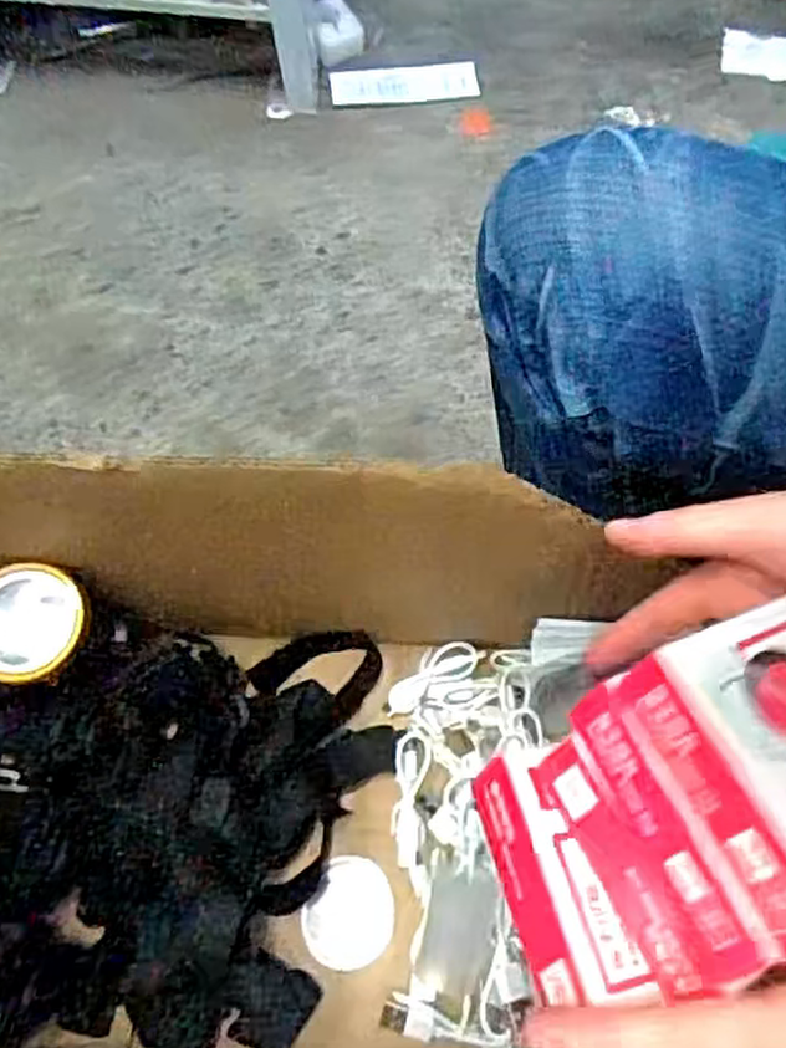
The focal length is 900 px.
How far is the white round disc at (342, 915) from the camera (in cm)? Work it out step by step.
Opposite edges: (348, 855), (348, 974)
Real span: about 5.9 cm
Span in pixels = 974 - 855 = 119 px
Distance from the camera = focal length * real span / span in pixels = 900 * 5.9 / 119 = 44.6 cm
